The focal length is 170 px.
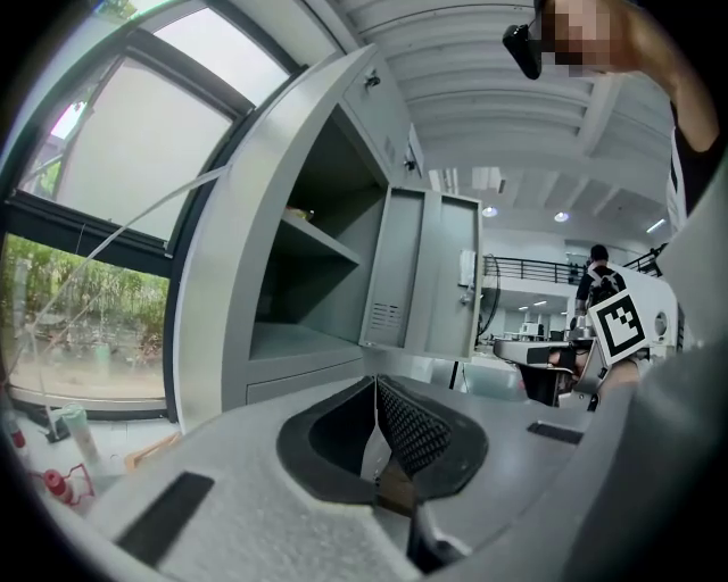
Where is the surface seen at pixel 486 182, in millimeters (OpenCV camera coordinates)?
(3178, -2929, 3621)

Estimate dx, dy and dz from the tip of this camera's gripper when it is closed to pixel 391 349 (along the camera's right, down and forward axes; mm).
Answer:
(45, 74, 252)

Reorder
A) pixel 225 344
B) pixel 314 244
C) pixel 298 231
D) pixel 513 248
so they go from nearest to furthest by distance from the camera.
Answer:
pixel 225 344, pixel 298 231, pixel 314 244, pixel 513 248

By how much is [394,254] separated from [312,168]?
1.053 feet

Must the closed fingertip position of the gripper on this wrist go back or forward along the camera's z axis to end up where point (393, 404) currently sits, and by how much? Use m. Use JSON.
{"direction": "back", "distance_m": 0.024}

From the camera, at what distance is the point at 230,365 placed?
14.0 cm

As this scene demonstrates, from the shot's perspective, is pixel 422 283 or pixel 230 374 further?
pixel 422 283

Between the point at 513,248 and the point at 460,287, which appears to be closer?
the point at 460,287

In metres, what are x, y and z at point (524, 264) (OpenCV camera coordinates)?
(5.564, -0.958, 4.808)

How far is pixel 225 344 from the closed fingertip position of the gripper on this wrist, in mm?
150

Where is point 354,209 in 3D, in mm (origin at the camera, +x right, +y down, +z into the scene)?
(-40, -242, 480)

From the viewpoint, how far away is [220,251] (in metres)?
0.181

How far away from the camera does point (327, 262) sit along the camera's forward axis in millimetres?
485

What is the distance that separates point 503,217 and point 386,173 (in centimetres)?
705.6

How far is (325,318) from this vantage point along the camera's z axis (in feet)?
1.490

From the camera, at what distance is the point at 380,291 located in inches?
15.61

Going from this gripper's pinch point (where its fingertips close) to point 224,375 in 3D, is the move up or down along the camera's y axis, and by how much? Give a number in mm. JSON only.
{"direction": "down", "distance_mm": 32}

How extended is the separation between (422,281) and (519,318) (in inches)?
283.70

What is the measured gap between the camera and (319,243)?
1.076ft

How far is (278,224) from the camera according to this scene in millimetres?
176

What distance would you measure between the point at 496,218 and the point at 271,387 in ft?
24.885

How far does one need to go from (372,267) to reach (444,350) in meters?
0.255

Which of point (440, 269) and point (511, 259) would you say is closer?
point (440, 269)

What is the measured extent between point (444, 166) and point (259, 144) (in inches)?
76.07

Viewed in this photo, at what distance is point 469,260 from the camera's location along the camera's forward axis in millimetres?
377

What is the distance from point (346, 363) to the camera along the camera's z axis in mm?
326

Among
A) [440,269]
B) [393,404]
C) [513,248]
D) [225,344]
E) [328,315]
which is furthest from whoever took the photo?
[513,248]
